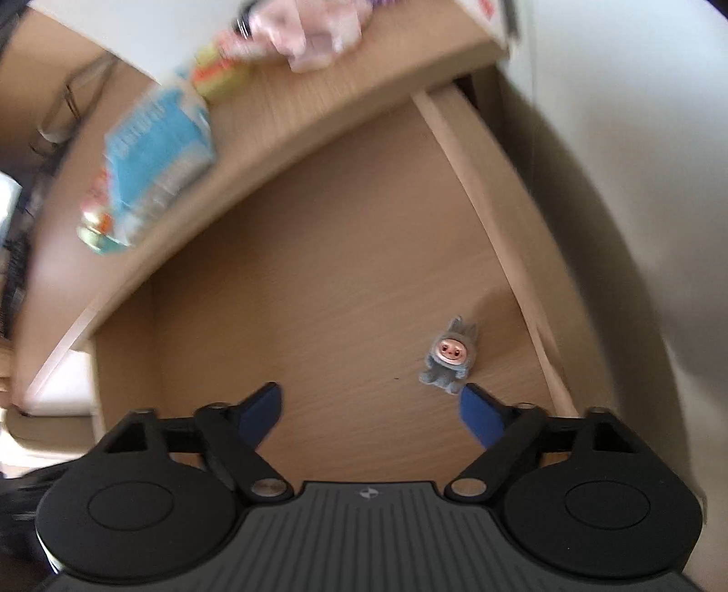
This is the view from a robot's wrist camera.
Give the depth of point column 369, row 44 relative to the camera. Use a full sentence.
The distance between the camera and point column 369, row 44 comes out to 14.1 centimetres.
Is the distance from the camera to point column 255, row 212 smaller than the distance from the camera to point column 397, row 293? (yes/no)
no
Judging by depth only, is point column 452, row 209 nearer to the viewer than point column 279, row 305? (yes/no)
yes
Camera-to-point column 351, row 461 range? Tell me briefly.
Point column 351, row 461 sits 23.9 centimetres from the camera.
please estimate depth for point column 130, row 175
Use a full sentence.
Point column 130, row 175 lies at roughly 14.9 centimetres from the camera.
